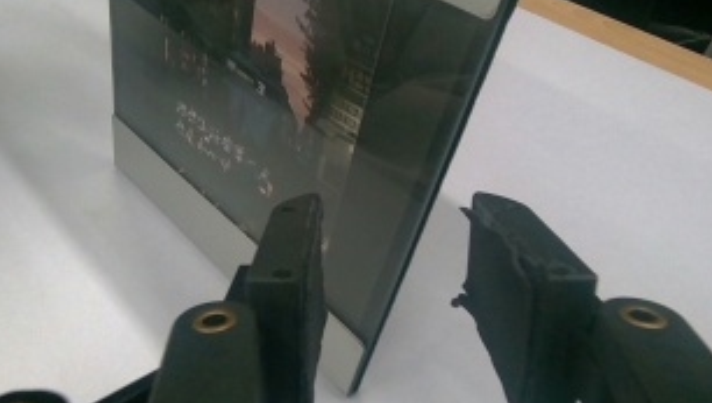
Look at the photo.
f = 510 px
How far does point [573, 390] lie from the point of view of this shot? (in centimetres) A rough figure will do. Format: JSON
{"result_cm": 7}
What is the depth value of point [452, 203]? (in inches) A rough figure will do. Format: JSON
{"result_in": 10}
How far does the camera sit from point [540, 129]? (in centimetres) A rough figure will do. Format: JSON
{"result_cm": 29}
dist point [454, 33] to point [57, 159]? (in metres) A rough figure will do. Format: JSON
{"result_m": 0.21}
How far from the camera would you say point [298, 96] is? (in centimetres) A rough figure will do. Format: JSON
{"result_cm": 14}
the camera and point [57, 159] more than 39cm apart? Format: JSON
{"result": false}
